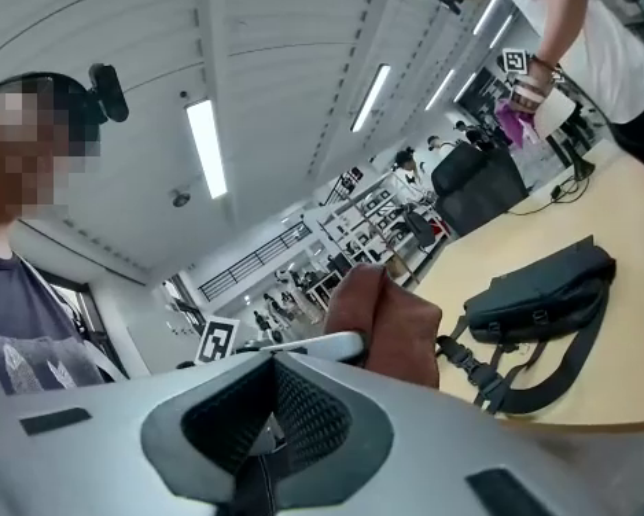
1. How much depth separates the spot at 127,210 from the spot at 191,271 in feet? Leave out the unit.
6.4
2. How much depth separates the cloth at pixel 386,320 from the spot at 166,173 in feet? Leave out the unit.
5.0
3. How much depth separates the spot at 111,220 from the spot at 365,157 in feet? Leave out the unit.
9.6
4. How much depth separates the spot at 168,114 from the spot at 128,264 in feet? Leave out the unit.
3.5
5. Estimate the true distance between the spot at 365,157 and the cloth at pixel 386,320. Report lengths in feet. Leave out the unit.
16.4
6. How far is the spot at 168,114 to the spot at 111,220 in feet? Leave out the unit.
4.6
